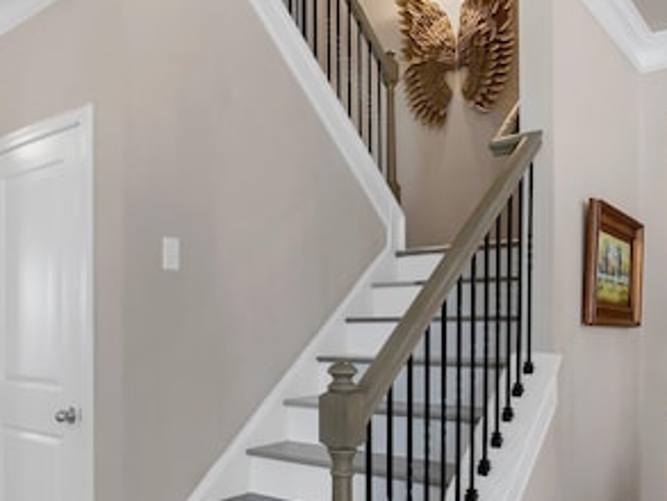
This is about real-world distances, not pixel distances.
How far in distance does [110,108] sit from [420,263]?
1.88 m

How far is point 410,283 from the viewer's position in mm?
3590

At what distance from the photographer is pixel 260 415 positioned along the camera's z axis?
288 cm

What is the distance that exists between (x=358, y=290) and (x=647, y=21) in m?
1.85

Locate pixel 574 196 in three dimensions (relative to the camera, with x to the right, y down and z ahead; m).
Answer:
(0.93, -0.19, 2.99)

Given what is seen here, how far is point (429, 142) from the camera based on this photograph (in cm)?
482

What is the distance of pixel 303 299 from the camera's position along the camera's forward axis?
321 centimetres

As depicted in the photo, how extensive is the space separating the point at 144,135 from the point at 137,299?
1.94 ft

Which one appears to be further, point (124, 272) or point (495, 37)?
point (495, 37)

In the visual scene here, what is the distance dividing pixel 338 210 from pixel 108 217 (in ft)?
4.46

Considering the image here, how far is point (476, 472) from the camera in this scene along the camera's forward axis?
2.26 m

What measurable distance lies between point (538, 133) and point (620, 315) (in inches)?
39.7

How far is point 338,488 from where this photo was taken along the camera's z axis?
1549mm

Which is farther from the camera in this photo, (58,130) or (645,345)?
(645,345)

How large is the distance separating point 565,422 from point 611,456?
0.72 metres

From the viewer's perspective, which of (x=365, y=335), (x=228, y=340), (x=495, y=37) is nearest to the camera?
(x=228, y=340)

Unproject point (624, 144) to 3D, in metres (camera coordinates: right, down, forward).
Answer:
(1.35, -0.48, 3.66)

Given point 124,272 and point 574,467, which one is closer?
point 124,272

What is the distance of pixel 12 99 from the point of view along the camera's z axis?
292 cm

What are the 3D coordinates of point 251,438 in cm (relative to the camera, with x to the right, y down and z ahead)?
(-35, 79, 282)

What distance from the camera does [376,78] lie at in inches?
175

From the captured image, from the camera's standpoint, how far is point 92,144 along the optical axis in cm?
251

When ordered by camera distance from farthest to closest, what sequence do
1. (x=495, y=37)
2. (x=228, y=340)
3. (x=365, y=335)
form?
(x=495, y=37)
(x=365, y=335)
(x=228, y=340)
